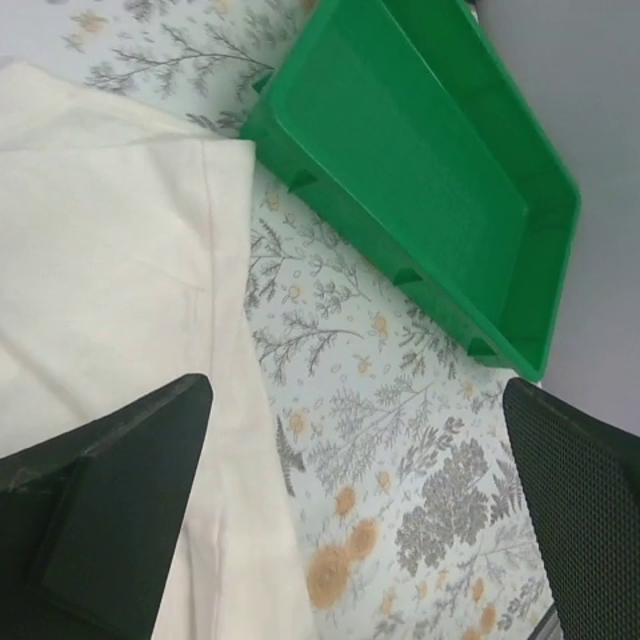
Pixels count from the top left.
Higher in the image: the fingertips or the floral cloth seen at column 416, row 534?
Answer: The fingertips
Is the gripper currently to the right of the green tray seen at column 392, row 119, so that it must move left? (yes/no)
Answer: No
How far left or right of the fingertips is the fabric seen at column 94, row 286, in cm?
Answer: 15cm to the left
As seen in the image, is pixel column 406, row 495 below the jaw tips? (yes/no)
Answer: Yes
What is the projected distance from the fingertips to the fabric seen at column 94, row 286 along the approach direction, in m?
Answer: 0.12m
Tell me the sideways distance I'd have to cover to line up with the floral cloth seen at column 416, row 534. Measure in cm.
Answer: 5cm to the right
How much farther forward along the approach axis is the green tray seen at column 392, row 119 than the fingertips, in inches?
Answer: 15in
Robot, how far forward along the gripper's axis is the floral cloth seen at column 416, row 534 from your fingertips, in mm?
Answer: 73mm
